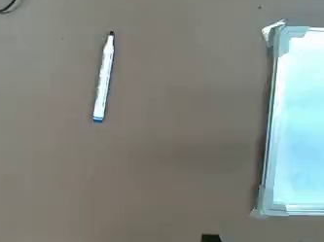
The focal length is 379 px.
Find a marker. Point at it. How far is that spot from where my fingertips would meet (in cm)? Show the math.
Where the fingertips would meet: pixel (91, 239), depth ~ 15.6 cm
Marker: pixel (105, 78), depth ~ 56.4 cm
Forward = object depth - fingertip depth = 56.4 - 15.6 = 40.8 cm
Right of the fingertips ~ -0.1 cm
Down from the fingertips ~ -10.9 cm
Total distance = sqrt(forward**2 + right**2 + down**2) = sqrt(40.8**2 + (-0.1)**2 + (-10.9)**2) = 42.2 cm
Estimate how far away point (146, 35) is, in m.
0.56
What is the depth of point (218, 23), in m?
0.56
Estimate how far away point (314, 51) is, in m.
0.56
